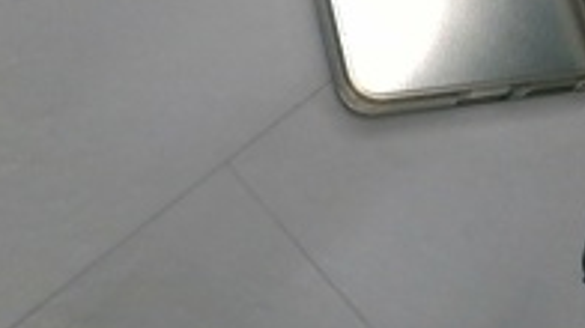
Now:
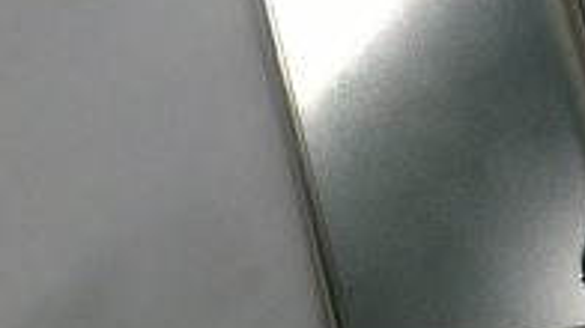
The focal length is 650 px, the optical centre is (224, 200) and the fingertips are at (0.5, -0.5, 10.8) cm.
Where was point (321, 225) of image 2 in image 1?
out of view
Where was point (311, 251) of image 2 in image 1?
[318, 5]
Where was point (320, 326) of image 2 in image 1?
[323, 62]
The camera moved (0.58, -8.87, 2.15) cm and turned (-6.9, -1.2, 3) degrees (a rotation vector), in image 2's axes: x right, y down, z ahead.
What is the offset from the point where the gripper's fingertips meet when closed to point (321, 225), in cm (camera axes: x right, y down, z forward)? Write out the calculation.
In image 1: out of view, so can't triangulate
Depth ≈ 14.9 cm
Right of the camera = (x - centre x) * depth / focal length = (321 - 224) * 14.9 / 650 = 2.2 cm
Down from the camera = (y - centre y) * depth / focal length = (225 - 200) * 14.9 / 650 = 0.6 cm
From the fingertips = (right, down, depth) - fingertips = (2.2, 0.6, 14.9) - (0.5, -0.5, 10.8) = (1.7, 1.1, 4.1) cm
Between the fingers? no
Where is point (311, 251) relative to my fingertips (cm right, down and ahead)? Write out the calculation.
In image 1: (318, 5)
Lens distortion: small
Without the rotation = (318, 5) rotated by (6.9, 1.2, -3) degrees = (324, -90)
Parallax in y = -90 - 251 = -341 px
Pixels from centre = -90 - 200 = -290 px
Depth = (focal length * move down - pixels from centre * move ahead) / parallax = (650 * (-8.87) - (-290) * 2.15) / (-341) = (-5765.5 - (-623.5)) / (-341) = -5142 / (-341) = 15.1 cm
Right of the camera = (x - centre x) * depth / focal length = (311 - 224) * 15.1 / 650 = 2.0 cm
Down from the camera = (y - centre y) * depth / focal length = (251 - 200) * 15.1 / 650 = 1.2 cm
From the fingertips = (right, down, depth) - fingertips = (2.0, 1.2, 15.1) - (0.5, -0.5, 10.8) = (1.5, 1.7, 4.3) cm
Between the fingers? no
